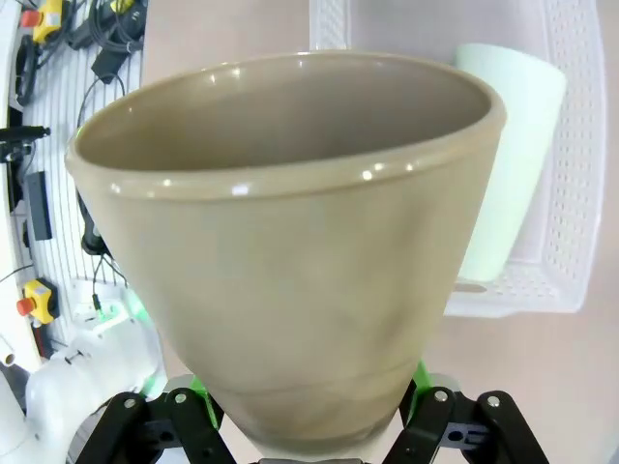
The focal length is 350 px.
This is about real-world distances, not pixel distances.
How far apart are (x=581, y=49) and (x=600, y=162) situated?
0.095 m

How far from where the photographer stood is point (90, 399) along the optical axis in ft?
1.396

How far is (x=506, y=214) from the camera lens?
8.31 inches

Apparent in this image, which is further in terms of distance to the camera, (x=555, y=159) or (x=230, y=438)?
(x=230, y=438)

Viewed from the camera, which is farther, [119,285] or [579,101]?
[119,285]

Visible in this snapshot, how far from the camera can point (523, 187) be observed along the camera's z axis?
0.203 m

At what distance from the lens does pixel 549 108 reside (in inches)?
6.87

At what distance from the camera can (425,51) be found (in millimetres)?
261

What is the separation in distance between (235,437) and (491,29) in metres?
0.545

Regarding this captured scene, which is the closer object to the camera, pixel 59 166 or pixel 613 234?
pixel 613 234

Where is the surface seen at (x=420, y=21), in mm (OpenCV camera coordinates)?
(96, -197, 255)

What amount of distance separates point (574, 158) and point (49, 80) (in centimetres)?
87.5

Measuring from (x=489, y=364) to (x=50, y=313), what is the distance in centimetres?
84.4

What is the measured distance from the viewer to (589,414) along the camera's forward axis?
0.940ft

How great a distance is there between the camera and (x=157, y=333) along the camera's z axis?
1.913 ft

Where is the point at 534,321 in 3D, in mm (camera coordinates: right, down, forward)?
(216, 74, 287)

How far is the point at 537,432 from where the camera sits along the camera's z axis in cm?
30.8
